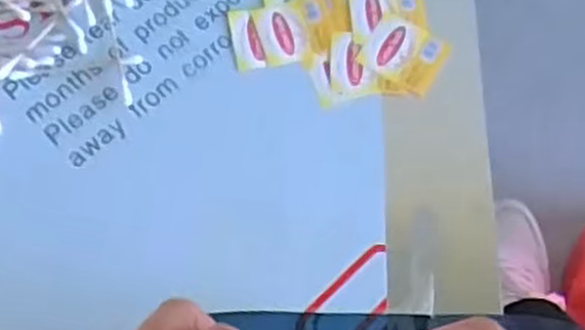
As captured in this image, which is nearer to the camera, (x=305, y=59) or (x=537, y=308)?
(x=305, y=59)

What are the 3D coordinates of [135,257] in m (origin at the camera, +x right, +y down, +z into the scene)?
(-0.079, 0.047, 0.414)

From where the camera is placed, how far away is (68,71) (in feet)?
1.484

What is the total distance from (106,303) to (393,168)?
0.538 feet

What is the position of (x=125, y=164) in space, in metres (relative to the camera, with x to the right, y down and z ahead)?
(-0.089, 0.000, 0.433)

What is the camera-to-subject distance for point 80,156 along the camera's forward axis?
1.424ft

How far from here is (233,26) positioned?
469 mm

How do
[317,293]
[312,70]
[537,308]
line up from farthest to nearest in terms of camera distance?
[537,308] → [312,70] → [317,293]

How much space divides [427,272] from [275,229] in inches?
3.17

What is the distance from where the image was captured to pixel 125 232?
418mm

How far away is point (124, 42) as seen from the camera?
461mm

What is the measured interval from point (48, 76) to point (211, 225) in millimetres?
126

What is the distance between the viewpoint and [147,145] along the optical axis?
438mm

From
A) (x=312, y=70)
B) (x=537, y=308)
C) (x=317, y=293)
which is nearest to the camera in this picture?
(x=317, y=293)

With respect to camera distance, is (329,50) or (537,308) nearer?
(329,50)

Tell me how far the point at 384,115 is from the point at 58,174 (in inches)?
6.99

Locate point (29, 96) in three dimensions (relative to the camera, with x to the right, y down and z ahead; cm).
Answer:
(-14.4, -3.7, 44.5)

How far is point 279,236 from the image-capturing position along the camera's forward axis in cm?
42.1

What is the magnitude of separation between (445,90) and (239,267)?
0.499 ft

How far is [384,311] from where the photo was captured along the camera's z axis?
0.405 metres

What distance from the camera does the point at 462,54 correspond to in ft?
1.525

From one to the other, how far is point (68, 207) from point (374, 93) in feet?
0.577

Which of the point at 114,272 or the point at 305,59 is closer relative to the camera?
the point at 114,272
